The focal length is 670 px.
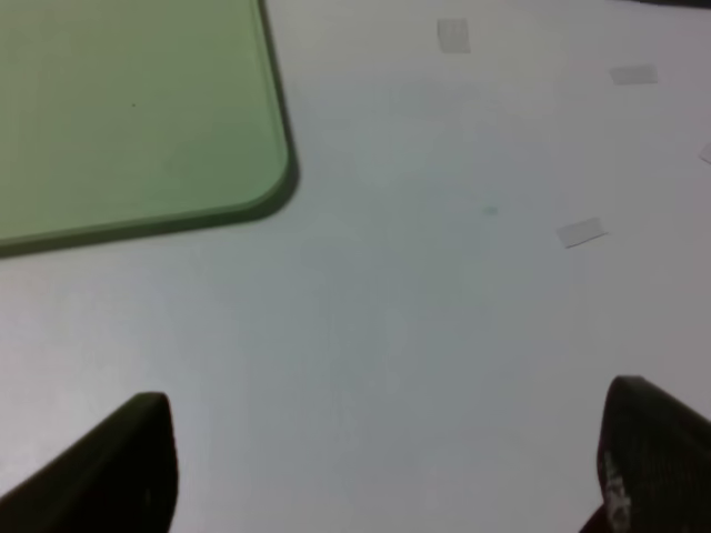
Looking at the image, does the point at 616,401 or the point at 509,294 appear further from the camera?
the point at 509,294

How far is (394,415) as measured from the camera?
29.5cm

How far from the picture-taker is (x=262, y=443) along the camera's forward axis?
0.28m

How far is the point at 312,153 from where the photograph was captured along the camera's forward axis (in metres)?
0.35

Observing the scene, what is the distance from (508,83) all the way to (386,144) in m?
0.08

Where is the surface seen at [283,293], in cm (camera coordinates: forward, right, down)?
(31.5, -3.5, 1.0)

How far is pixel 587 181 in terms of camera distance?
358 millimetres

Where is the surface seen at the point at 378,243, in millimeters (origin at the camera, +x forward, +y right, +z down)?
(331, 9, -14)

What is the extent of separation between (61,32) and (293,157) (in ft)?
0.46

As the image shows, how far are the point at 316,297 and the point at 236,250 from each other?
0.04m

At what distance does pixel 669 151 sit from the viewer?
372mm

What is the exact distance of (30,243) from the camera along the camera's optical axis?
31.1 cm

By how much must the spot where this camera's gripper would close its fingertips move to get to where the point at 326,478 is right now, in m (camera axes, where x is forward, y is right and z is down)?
(0.157, -0.017, 0.055)

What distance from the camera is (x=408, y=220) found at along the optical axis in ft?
1.11

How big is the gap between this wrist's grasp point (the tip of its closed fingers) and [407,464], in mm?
171

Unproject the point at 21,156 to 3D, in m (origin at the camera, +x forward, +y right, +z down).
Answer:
(0.325, -0.161, -0.056)

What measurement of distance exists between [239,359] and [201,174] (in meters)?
0.10

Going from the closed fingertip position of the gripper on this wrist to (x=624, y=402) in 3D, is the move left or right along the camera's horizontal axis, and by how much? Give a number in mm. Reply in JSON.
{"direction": "right", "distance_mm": 40}

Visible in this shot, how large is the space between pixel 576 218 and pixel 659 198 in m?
0.05

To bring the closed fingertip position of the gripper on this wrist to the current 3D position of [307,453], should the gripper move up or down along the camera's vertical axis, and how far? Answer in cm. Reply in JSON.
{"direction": "down", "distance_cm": 4.6}

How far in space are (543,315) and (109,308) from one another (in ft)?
0.66

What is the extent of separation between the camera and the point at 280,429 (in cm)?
28.8

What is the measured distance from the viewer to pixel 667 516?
3.96 inches

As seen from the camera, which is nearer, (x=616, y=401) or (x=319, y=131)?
(x=616, y=401)
